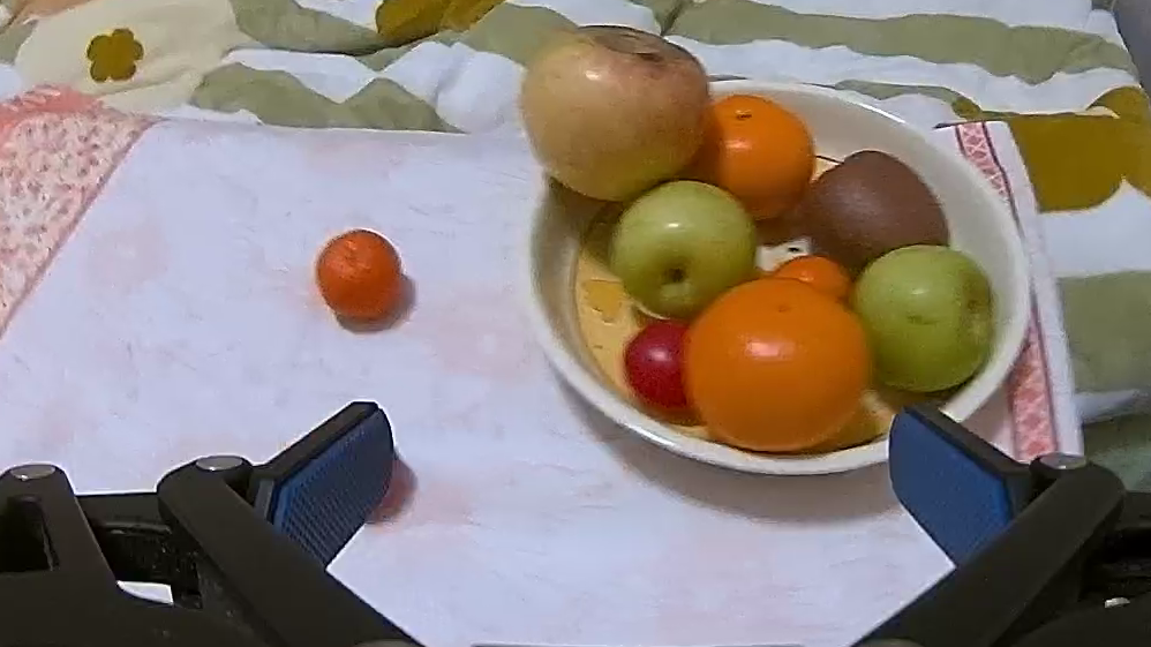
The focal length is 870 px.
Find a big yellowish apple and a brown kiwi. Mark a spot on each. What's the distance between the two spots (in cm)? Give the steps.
Big yellowish apple: pixel (618, 113), depth ≈ 31.3 cm
Brown kiwi: pixel (884, 211), depth ≈ 33.3 cm
Gap in the image plane ≈ 11.1 cm
Depth gap = 33.3 − 31.3 = 2.0 cm
Total distance = √(gap in the image plane² + depth gap²) = √(11.1² + 2.0²) = 11.3 cm
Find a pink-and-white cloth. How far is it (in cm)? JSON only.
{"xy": [186, 332], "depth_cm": 34.2}
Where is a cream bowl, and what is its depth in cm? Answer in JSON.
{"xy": [999, 205], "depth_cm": 34.4}
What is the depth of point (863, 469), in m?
0.295
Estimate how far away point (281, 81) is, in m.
0.778
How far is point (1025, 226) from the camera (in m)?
0.379
